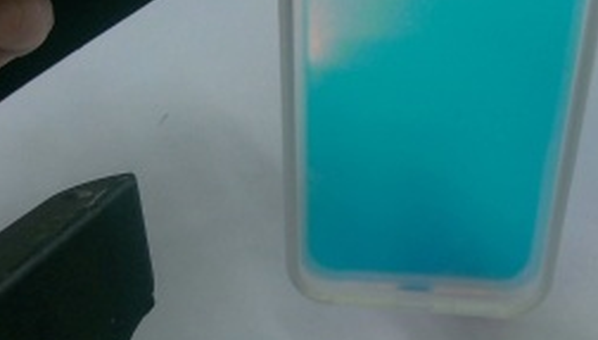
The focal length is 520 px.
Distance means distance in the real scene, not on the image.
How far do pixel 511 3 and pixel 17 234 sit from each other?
10.7 centimetres

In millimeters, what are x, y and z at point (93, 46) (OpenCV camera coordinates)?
(-155, -94, 425)

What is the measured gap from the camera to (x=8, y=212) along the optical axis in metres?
0.321

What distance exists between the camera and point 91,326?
7.6 cm

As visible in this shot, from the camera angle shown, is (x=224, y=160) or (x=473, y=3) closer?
(x=473, y=3)

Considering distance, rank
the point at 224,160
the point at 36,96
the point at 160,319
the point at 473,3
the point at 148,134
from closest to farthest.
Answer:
1. the point at 473,3
2. the point at 160,319
3. the point at 224,160
4. the point at 148,134
5. the point at 36,96

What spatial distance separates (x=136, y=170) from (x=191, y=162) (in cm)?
3.6

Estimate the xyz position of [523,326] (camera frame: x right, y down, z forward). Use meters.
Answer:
(0.074, 0.052, 0.160)

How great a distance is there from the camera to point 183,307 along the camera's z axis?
0.224 meters

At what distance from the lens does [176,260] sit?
244 mm

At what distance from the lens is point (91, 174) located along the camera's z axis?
0.315 m

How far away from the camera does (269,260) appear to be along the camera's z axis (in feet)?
0.731

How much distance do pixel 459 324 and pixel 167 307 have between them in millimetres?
125

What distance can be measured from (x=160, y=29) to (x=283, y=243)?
0.791 feet

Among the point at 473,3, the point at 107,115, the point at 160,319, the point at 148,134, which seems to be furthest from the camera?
the point at 107,115

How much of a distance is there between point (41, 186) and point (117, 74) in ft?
0.318

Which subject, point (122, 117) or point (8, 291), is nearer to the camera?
point (8, 291)

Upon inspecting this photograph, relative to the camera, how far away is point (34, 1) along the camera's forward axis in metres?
0.148

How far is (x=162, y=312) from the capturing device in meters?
0.227

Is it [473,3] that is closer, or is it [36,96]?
[473,3]

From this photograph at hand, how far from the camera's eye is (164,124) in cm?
32.0

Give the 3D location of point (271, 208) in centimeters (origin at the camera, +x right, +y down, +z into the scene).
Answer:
(-1.2, 1.8, 24.2)

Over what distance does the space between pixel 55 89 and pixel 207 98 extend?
0.476 feet
